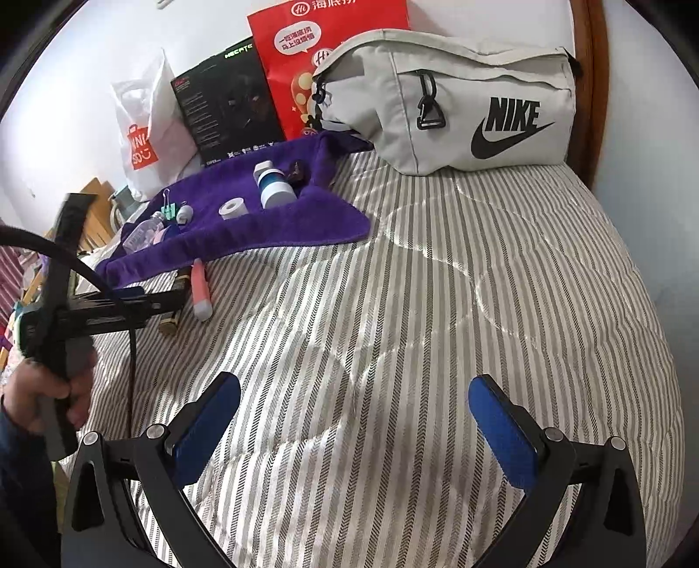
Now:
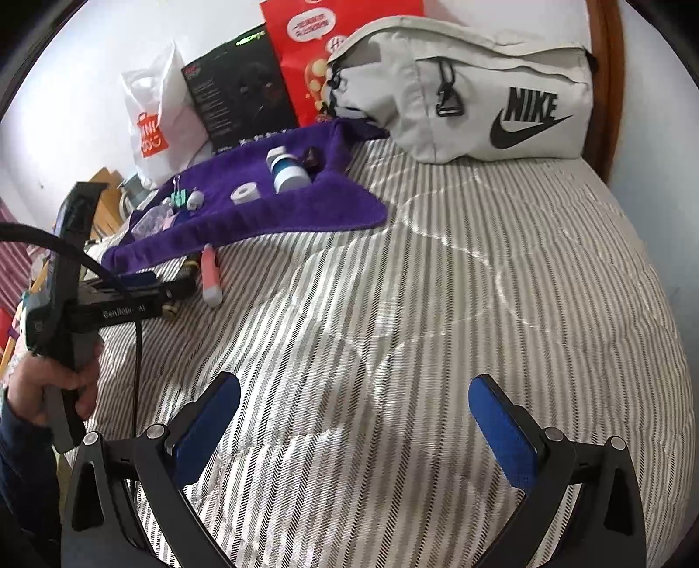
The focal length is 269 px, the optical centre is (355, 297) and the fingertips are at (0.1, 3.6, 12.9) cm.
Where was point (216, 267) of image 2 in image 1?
[205, 282]
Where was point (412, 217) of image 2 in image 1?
[394, 230]
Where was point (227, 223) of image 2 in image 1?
[216, 238]
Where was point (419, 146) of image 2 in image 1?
[401, 159]
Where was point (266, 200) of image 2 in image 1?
[253, 216]
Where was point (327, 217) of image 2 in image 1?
[312, 233]
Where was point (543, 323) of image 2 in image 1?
[523, 331]
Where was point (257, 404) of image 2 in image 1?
[247, 413]
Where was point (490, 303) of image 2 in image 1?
[470, 312]
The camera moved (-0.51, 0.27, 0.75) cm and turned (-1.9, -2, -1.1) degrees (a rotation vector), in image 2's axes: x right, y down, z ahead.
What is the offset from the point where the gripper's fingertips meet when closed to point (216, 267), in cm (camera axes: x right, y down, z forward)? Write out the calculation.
Same point in image 1: (205, 282)
Lens distortion: too large to triangulate
Depth: about 22.4 cm
Right of the camera: about -12.8 cm
Down from the camera: about -2.7 cm
Offset = (right, down, depth) - fingertips = (-12.8, -2.7, 22.4) - (0.1, 3.6, 12.9) = (-12.9, -6.3, 9.5) cm
Would the fingertips close on that exact spot? no
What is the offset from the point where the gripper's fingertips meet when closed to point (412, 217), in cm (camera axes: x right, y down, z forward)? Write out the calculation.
Same point in image 1: (394, 230)
Lens distortion: small
Without the rotation = (394, 230) rotated by (1.9, 2, 1.1) degrees = (405, 221)
Disparity in x = 405 - 412 = -7 px, too small to triangulate
Depth: about 22.1 cm
Right of the camera: about 4.9 cm
Down from the camera: about -6.9 cm
Offset = (right, down, depth) - fingertips = (4.9, -6.9, 22.1) - (0.1, 3.6, 12.9) = (4.8, -10.5, 9.2) cm
Would the fingertips close on that exact spot? no
